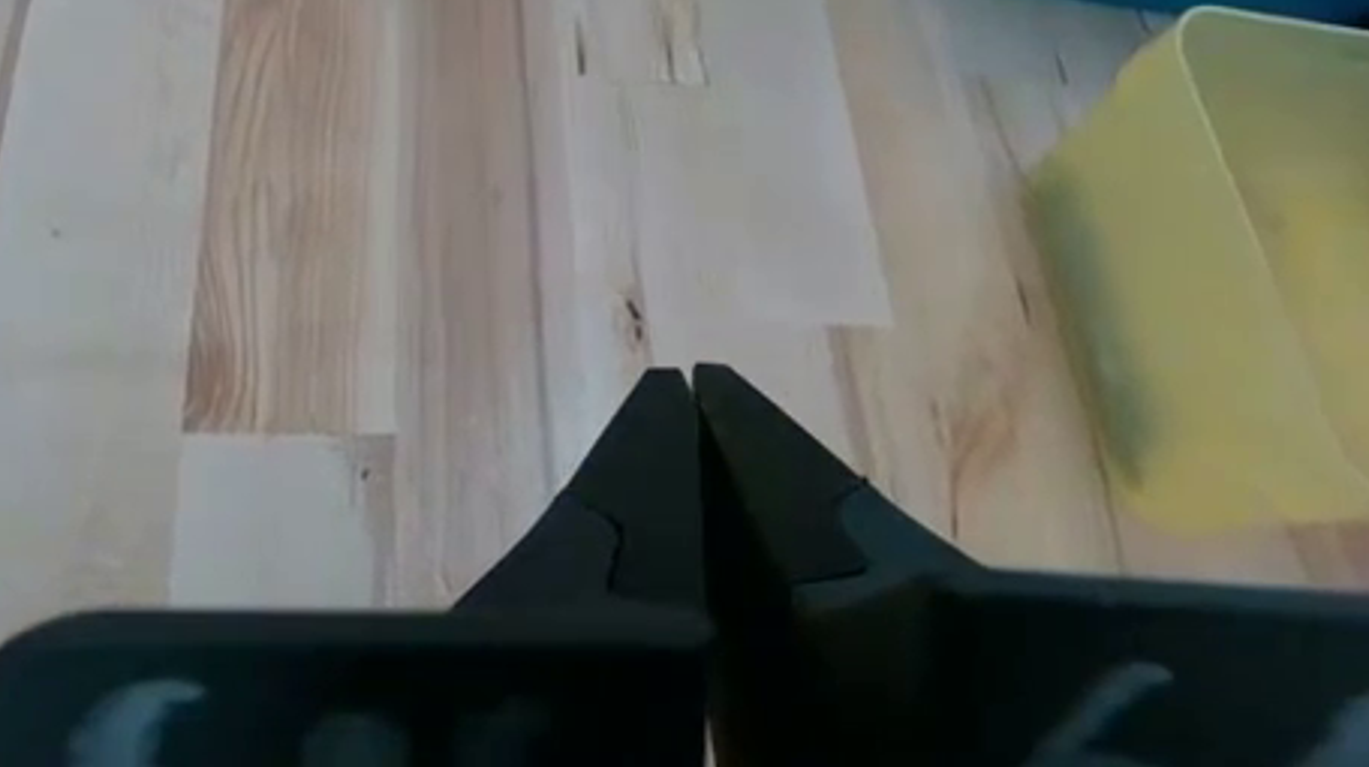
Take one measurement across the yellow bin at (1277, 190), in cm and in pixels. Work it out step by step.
Physical size ≈ 12.8 cm
Edges: (1271, 19), (1271, 521)
Size in pixels = 521 - 19 = 502 px
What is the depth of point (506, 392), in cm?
22.3
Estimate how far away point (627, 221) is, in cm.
25.2
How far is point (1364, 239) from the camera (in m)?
0.33
